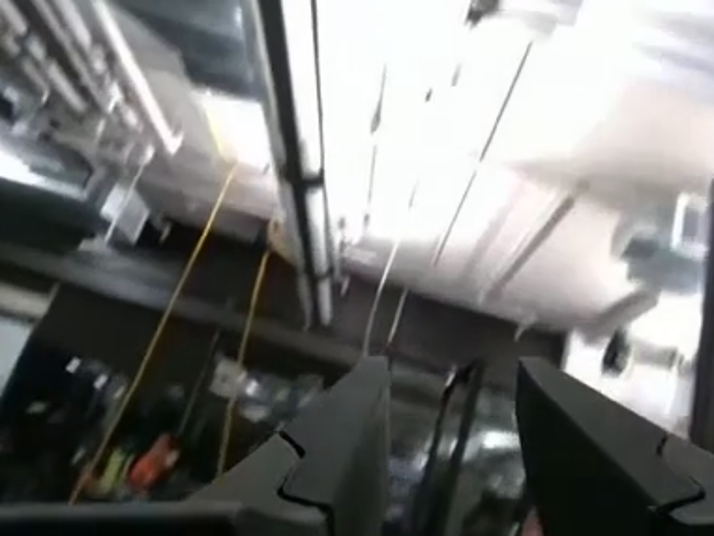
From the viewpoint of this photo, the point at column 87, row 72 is 3.5 m away.
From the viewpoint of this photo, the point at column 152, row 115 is 3.9 m away.
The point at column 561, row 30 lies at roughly 1.9 m from the camera.
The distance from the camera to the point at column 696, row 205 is 3.0 m.
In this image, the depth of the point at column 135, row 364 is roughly 5.1 m.
